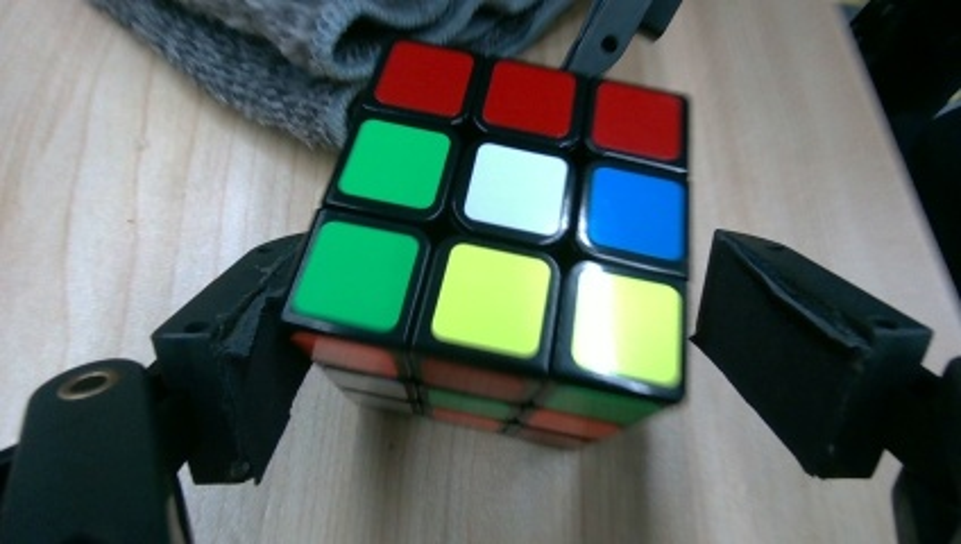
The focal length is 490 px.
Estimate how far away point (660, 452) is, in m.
0.116
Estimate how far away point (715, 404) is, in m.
0.121
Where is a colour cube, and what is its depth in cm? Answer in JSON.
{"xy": [486, 309], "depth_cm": 6.2}
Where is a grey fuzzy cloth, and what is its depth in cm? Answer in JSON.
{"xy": [261, 62], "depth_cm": 13.9}
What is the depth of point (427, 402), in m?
0.095
